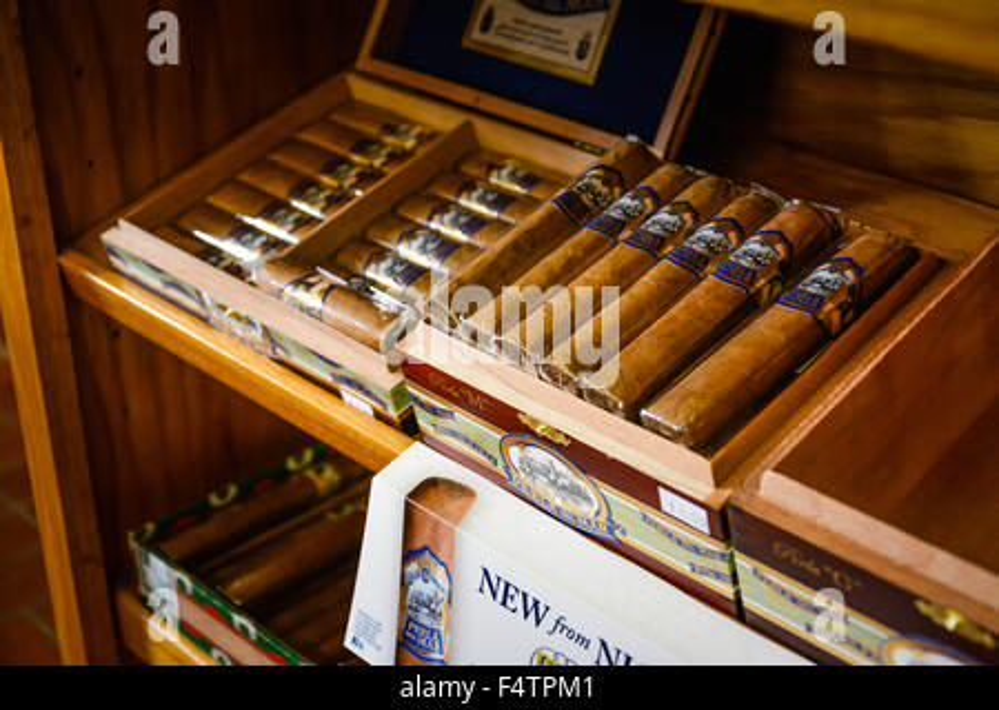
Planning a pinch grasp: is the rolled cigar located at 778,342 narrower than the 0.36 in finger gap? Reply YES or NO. NO
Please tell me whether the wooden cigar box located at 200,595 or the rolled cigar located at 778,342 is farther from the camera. I think the wooden cigar box.
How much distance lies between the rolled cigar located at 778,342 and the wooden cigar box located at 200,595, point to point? Somewhere around 29.3 cm.
